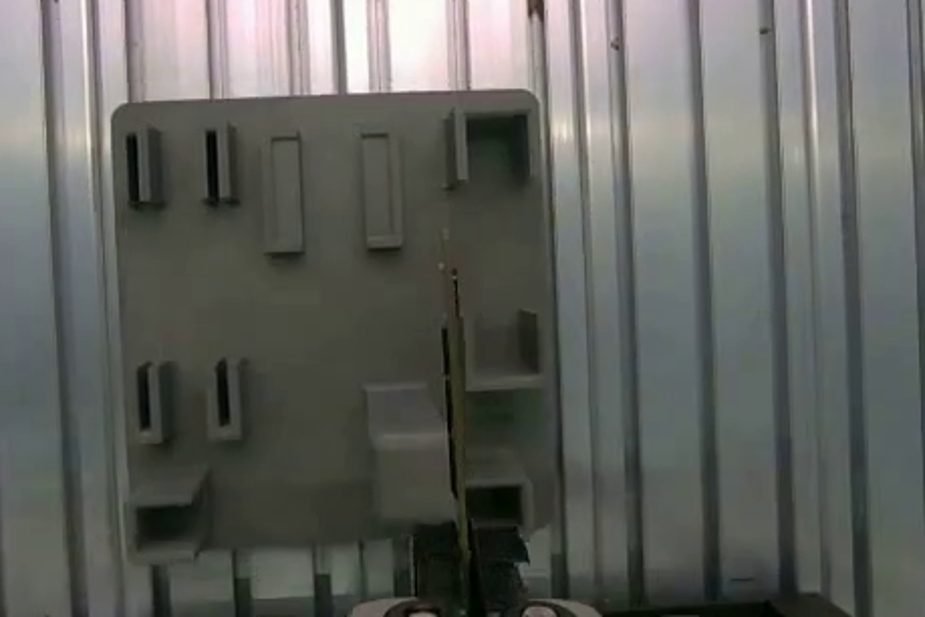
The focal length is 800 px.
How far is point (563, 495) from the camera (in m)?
0.40
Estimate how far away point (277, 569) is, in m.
0.39
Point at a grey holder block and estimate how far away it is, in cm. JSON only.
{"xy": [168, 511], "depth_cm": 36.1}
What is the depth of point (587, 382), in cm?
40.3
